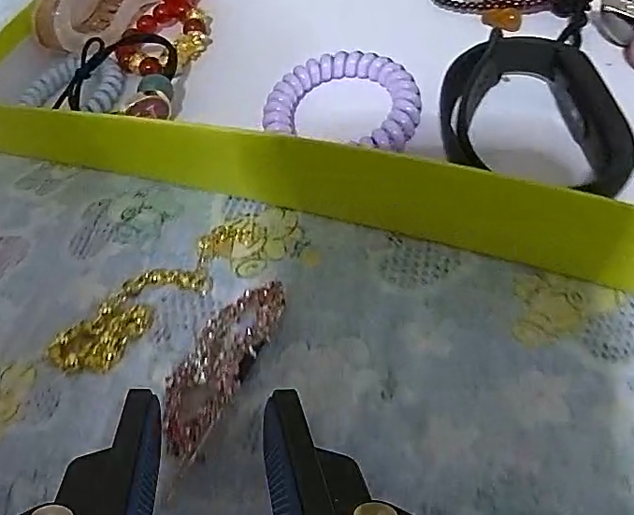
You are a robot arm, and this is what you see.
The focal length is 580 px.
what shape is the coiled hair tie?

a ring

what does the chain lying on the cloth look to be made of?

shiny gold-coloured beads

What distance separates the pink rhinestone clip at pixel <222, 358> from the camera, in mm? A rough figure will do. Don't use digits.

One hundred forty millimetres

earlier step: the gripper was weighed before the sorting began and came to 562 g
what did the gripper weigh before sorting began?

562 g

Which is closer: the spot at <133, 135>, the spot at <200, 49>?

The spot at <133, 135>

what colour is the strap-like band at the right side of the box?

it's black.

Determine the distance from the lime-green tray at pixel <306, 176> to the pink rhinestone clip at pixel <222, 358>. (Unit: mm) A rough figure will do. Don't use digits.

Fifty-two millimetres

